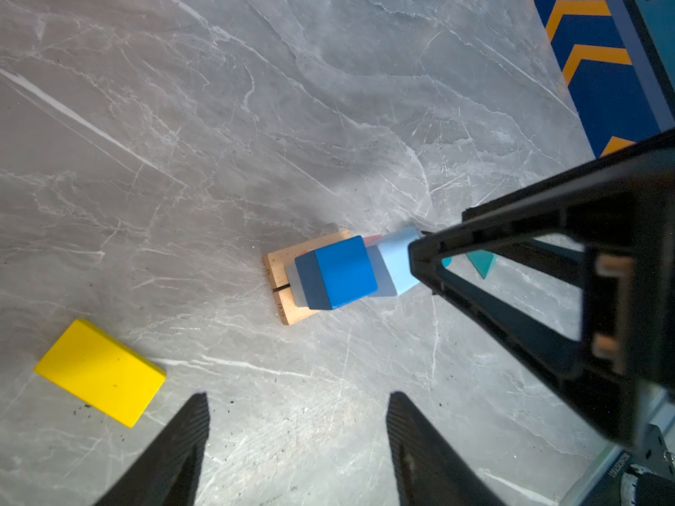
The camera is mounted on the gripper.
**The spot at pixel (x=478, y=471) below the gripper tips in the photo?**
Yes.

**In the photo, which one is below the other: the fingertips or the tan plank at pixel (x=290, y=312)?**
The fingertips.

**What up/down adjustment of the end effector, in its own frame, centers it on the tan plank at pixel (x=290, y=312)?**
5 cm down.

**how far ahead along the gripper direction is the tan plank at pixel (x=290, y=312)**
11 cm.

